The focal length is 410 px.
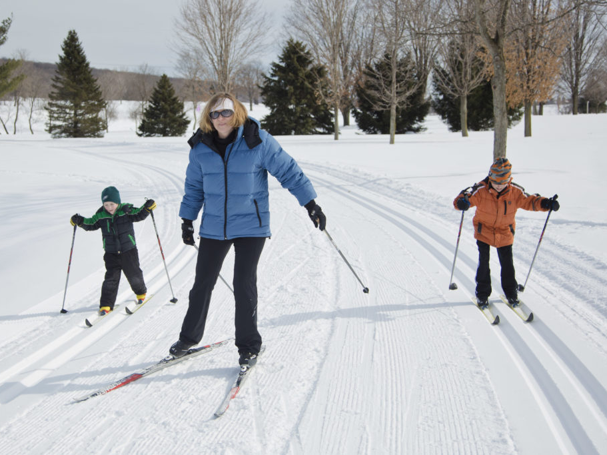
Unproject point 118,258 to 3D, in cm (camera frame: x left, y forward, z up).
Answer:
(189, 421, -32)

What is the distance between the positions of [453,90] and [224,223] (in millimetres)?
33214

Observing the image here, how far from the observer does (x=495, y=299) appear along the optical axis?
419cm

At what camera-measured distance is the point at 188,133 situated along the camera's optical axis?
154 ft

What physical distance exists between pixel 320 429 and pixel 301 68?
33.5 meters

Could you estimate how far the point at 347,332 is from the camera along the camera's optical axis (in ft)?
11.7

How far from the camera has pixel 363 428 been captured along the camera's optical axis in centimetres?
247

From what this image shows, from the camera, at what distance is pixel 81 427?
97.9 inches

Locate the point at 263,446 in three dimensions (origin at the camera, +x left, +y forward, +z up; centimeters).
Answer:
(22, 231, -122)

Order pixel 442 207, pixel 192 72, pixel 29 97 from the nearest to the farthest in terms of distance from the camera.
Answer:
1. pixel 442 207
2. pixel 192 72
3. pixel 29 97

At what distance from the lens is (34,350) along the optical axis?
134 inches

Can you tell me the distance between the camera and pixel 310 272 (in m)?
5.03

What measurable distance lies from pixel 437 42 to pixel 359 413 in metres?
24.5

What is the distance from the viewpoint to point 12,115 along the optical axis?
64070 millimetres

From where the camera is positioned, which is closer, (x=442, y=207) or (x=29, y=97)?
(x=442, y=207)

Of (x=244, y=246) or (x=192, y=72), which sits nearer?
(x=244, y=246)

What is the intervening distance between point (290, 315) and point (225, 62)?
2788cm

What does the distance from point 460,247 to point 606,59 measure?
5554cm

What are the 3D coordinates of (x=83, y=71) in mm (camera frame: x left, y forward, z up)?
(22279, 41602, 15794)

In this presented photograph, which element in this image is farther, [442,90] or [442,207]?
[442,90]

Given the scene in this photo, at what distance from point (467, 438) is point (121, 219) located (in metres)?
3.50

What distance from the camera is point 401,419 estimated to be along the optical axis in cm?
254

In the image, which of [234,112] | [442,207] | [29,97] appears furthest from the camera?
[29,97]
